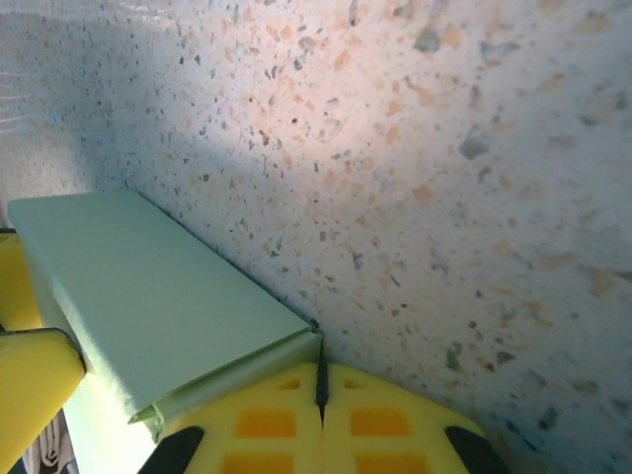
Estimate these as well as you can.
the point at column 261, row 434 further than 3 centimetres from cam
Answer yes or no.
yes

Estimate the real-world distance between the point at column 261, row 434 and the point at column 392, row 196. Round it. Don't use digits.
five centimetres

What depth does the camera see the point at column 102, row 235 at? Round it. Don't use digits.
eleven centimetres

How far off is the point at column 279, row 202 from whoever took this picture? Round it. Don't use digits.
nine centimetres

